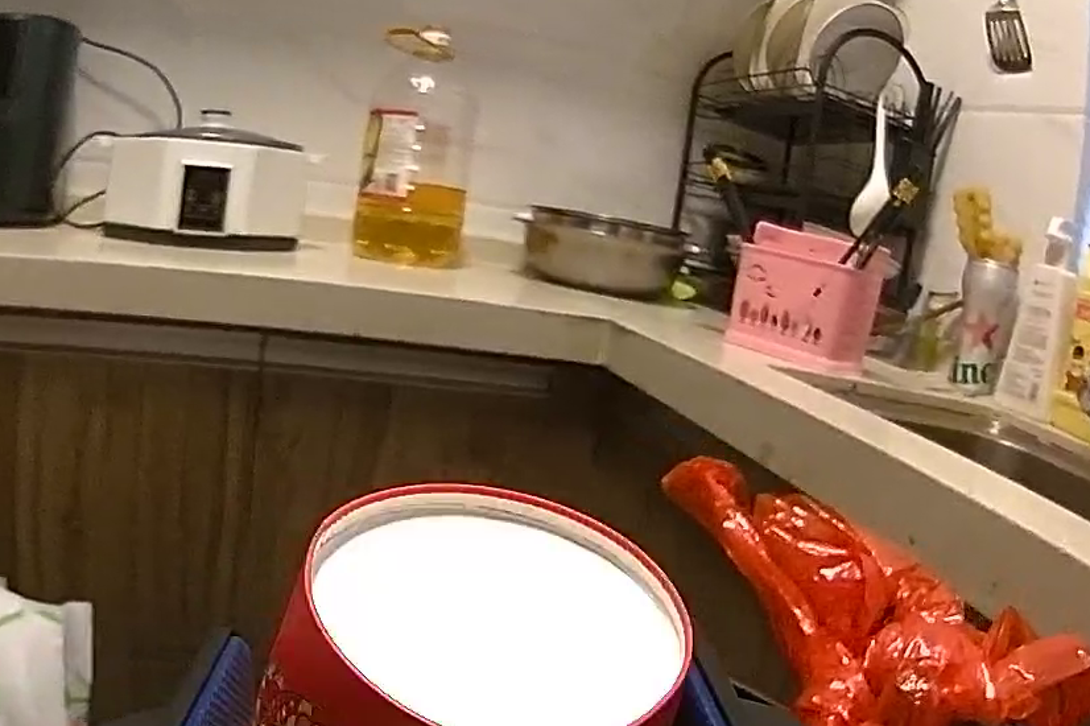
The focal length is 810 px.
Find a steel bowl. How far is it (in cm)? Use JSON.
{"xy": [601, 251], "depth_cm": 113.3}
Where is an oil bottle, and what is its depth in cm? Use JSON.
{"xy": [411, 153], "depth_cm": 104.6}
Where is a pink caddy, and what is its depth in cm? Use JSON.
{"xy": [800, 308], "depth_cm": 76.6}
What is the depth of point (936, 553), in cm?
35.2
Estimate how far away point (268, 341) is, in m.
0.762
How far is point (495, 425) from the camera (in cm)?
83.6
